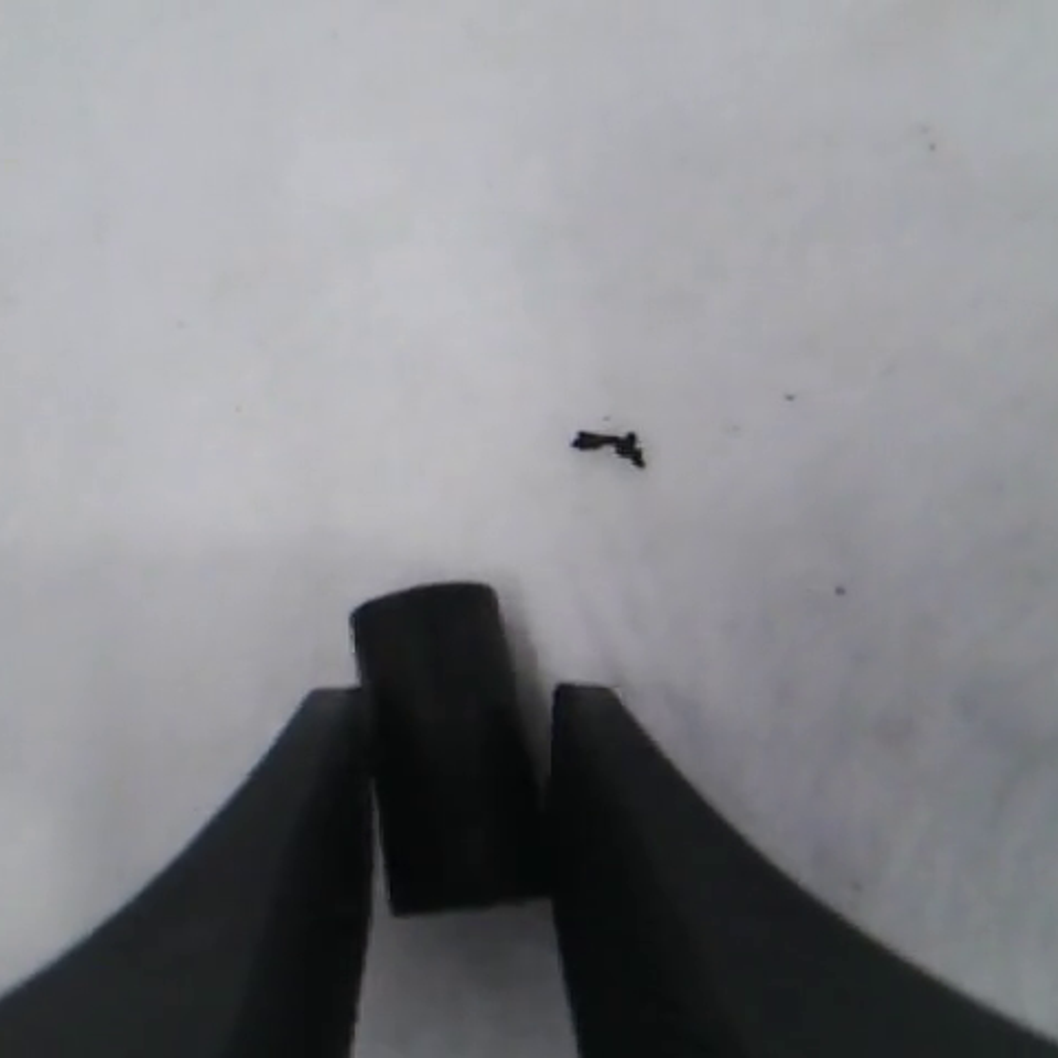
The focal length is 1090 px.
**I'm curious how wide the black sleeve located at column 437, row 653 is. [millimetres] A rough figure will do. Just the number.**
16

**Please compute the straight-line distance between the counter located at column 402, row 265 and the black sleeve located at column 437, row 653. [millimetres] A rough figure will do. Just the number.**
62

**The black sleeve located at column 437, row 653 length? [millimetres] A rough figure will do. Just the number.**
31

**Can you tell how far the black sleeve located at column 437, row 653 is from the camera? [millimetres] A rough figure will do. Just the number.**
109

